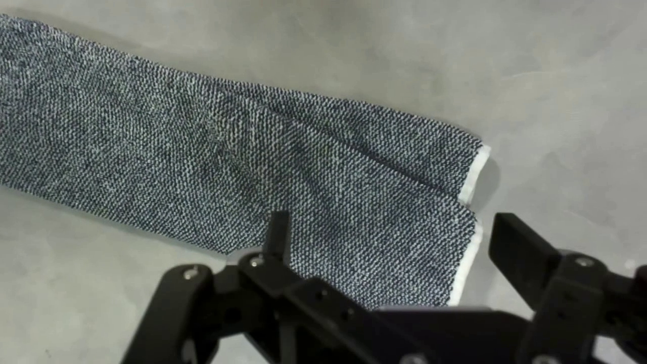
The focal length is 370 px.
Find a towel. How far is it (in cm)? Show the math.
Pixel: (169, 149)
Edge pixels: (209, 248), (251, 83)
Apparent size = √((251 − 209)² + (248 − 83)²) = 170 px
Actual size ≈ 13.7 cm
Distance from the camera = focal length × actual size / apparent size = 370 × 13.7 / 170 = 29.8 cm
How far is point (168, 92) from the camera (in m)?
0.273
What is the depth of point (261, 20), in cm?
29.4
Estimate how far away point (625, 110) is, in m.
0.282
